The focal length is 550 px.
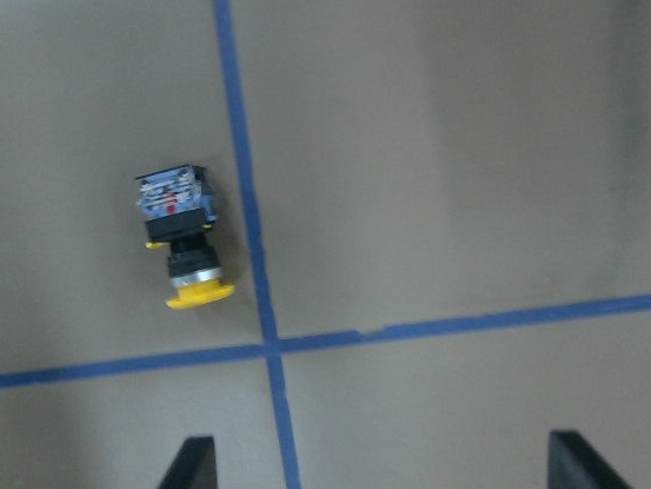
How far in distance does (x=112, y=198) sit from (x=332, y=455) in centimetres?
21.0

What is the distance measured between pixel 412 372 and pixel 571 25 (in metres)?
0.216

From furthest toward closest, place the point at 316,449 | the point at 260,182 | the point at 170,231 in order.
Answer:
the point at 316,449 > the point at 260,182 > the point at 170,231

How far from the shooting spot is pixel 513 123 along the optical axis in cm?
30.4

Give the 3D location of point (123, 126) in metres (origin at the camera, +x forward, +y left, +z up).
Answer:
(0.328, 0.120, 0.070)

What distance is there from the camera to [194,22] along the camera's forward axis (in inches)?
12.39

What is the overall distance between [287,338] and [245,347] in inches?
1.08

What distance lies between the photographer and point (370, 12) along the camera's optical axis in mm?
304

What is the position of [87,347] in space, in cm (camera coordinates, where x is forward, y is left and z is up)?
(35.2, 15.2, -6.6)

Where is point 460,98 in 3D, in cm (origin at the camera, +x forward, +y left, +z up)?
(30.5, -7.6, 8.2)

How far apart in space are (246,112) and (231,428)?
0.645 feet

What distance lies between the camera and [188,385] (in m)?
0.348

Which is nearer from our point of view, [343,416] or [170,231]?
[170,231]

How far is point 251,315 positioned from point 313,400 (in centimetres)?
6.6

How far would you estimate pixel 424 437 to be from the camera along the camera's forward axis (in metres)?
0.337

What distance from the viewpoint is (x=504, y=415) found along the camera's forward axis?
33.0 centimetres

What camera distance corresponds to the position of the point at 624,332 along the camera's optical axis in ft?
1.033

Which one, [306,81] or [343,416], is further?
[343,416]

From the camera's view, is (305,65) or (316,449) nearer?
(305,65)

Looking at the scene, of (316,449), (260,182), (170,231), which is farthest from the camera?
(316,449)

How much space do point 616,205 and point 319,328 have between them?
18.5 centimetres

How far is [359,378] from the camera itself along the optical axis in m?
0.336

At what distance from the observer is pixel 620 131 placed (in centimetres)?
29.9
